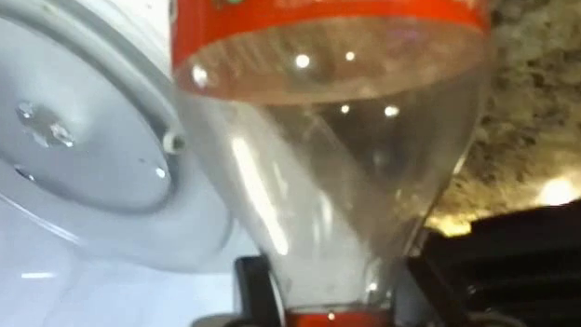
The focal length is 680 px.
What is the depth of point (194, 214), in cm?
40.8
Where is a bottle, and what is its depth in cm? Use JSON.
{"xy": [330, 24], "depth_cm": 12.2}
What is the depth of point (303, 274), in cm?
14.9
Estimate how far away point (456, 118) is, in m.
0.14
